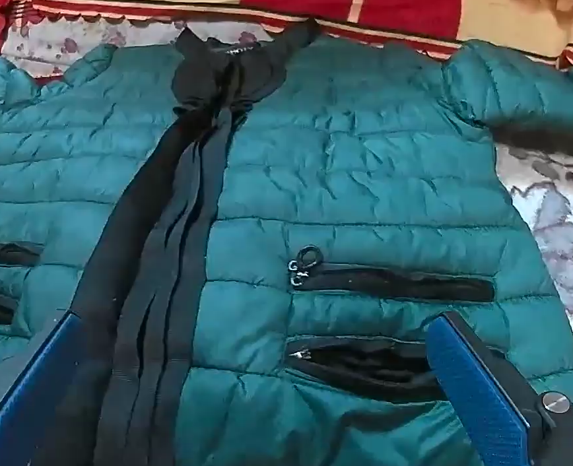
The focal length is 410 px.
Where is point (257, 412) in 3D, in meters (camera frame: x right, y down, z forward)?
(-0.011, 0.078, 0.165)

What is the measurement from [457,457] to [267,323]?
111 mm

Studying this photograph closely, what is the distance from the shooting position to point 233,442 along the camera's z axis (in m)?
0.157

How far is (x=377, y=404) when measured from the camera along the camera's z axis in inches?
6.52

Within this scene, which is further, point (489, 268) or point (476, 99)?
point (476, 99)

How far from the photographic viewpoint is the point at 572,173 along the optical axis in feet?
1.041

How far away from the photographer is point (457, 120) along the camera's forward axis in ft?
0.964

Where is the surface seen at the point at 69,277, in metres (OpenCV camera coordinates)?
(-0.120, 0.027, 0.205)

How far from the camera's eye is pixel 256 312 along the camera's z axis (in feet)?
0.643

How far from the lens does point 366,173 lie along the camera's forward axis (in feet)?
0.849

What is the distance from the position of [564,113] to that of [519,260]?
166 mm

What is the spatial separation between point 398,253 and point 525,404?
0.489 ft

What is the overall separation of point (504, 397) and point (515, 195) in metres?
0.259

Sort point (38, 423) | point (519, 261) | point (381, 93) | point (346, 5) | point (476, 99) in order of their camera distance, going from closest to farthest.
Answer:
point (38, 423) < point (519, 261) < point (476, 99) < point (381, 93) < point (346, 5)

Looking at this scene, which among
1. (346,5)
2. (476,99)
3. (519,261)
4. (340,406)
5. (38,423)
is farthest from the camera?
(346,5)

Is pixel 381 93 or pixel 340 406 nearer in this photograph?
pixel 340 406

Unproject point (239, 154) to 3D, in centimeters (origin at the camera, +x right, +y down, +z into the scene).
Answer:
(-3.2, -5.3, 27.4)

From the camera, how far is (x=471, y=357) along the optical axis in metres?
0.088

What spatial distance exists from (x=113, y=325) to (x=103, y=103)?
0.247 m

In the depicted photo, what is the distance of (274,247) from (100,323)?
101mm

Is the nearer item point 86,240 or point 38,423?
point 38,423

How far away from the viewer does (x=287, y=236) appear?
0.741ft

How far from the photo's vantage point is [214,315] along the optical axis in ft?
0.633
